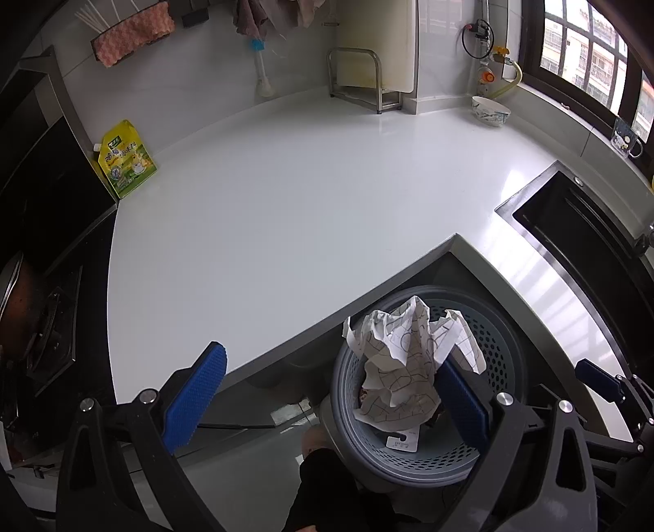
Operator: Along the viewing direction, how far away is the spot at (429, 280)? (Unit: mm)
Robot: 348 mm
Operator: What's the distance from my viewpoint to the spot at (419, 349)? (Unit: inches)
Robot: 4.0 in
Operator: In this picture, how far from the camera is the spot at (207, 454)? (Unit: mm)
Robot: 808 mm
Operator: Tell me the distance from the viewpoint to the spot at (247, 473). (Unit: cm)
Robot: 76.4 cm
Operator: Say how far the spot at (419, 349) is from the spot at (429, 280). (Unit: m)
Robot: 0.270 m
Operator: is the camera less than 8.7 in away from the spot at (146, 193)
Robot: no
